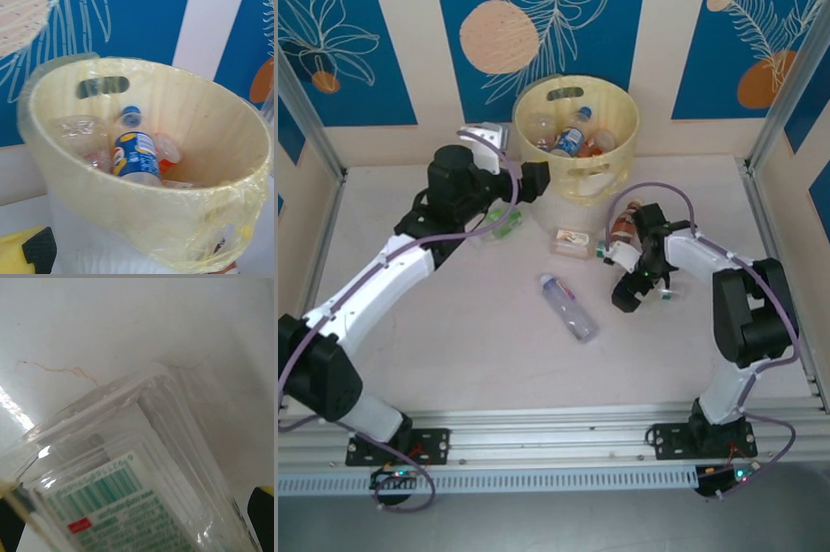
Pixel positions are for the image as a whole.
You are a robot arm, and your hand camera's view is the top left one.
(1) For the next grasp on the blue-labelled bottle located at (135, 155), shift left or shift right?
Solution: left
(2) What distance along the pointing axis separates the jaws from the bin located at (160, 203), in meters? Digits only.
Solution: 0.081
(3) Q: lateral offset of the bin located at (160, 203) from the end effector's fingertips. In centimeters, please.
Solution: left by 1.2
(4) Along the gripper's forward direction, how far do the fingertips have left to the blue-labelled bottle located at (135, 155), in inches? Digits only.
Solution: 7.5
